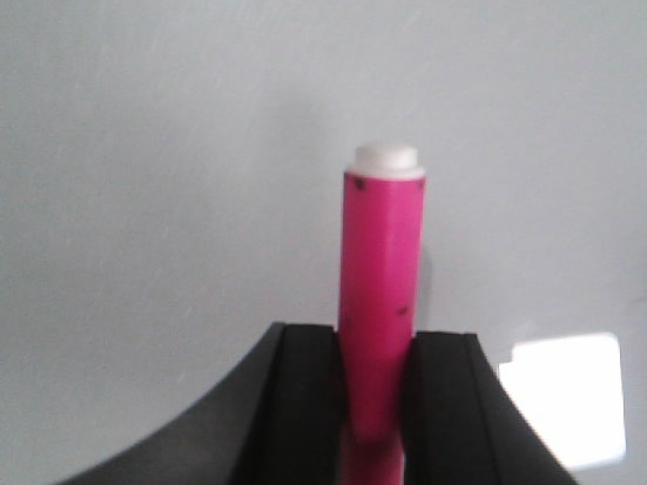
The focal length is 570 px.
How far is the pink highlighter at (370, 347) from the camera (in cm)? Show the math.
True size ≈ 1.2 cm
Endpoints: (341, 347), (407, 349)
Size in the image = √((407 - 341)² + (349 - 347)²) = 66 px
Distance from the camera = focal length × true size / size in the image = 570 × 1.2 / 66 = 10.4 cm
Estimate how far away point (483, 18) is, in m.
0.155
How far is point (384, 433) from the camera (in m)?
0.110
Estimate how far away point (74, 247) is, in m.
0.152
